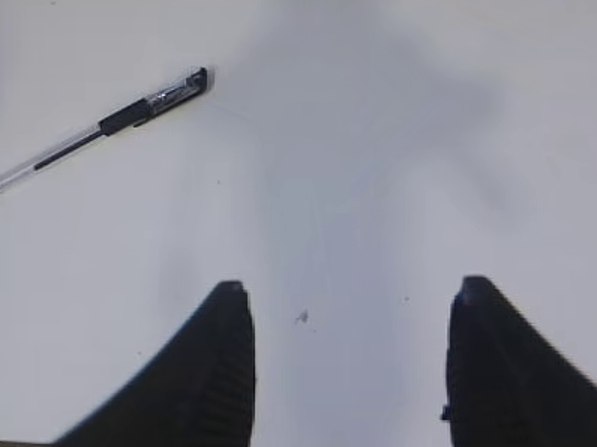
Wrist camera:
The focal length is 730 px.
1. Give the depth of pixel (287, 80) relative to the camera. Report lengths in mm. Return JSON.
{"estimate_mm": 414}
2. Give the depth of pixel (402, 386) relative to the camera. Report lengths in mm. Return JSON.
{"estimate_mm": 394}
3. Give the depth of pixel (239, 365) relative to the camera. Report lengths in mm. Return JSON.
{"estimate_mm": 108}
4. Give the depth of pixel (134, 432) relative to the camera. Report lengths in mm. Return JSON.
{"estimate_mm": 80}
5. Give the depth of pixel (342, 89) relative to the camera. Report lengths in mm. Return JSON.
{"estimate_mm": 407}
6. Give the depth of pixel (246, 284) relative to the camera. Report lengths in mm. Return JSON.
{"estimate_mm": 414}
